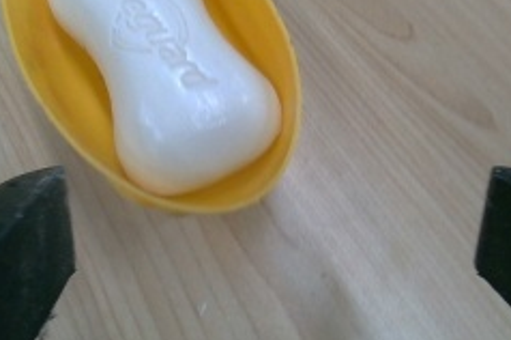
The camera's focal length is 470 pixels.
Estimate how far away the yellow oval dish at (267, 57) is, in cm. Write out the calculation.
Actual size ≈ 8.6 cm
Edges: (18, 59), (295, 59)
Size in pixels = 295 − 18 = 277 px
Distance = focal length × actual size / size in pixels = 470 × 8.6 / 277 = 14.6 cm
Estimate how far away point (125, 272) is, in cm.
17.0
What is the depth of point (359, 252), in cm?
17.0
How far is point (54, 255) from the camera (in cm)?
8.5
